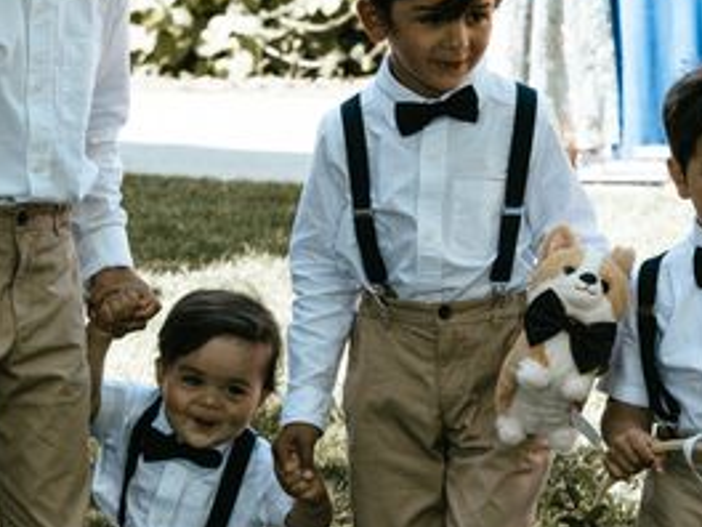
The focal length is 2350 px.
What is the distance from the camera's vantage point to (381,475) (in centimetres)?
346

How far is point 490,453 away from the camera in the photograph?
3416 mm

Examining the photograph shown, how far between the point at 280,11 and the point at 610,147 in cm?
543

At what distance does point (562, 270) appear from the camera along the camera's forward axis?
10.6ft

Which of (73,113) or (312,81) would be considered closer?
(73,113)

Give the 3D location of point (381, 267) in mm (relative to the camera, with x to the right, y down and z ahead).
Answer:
(44, 6, 3421)

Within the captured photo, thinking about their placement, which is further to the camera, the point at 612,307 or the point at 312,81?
the point at 312,81

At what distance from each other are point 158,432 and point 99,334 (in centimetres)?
27

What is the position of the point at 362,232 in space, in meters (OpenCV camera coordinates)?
(0.02, -0.04, 3.43)

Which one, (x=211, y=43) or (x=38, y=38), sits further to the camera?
(x=211, y=43)

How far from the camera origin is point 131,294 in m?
3.57

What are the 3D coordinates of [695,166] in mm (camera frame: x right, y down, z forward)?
(478, -135, 3289)

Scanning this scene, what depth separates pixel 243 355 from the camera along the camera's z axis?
3770mm

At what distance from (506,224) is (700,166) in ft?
1.03

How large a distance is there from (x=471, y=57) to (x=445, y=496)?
2.13 feet

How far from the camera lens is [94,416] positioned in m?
3.85

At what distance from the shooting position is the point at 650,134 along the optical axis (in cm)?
980

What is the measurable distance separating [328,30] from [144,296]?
11.7 m

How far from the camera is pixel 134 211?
9374 mm

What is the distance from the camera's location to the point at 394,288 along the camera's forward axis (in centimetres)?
343

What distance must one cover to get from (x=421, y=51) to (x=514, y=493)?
651 mm
